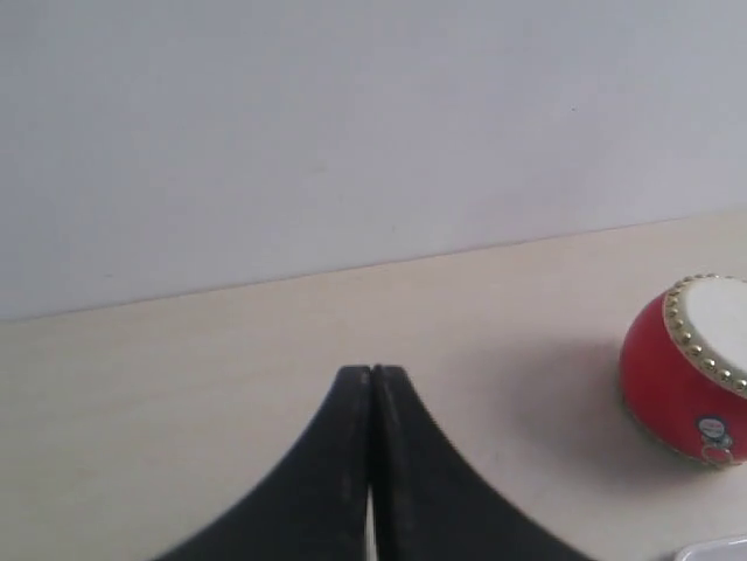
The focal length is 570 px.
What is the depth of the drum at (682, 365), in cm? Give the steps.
Physical span: about 13.5 cm
Edges: (682, 281), (682, 452)
Span in pixels = 452 - 281 = 171 px
Distance = focal length * physical span / span in pixels = 570 * 13.5 / 171 = 45.0 cm
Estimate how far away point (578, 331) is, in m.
0.564
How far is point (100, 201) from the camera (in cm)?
43.3
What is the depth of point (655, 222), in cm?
71.2
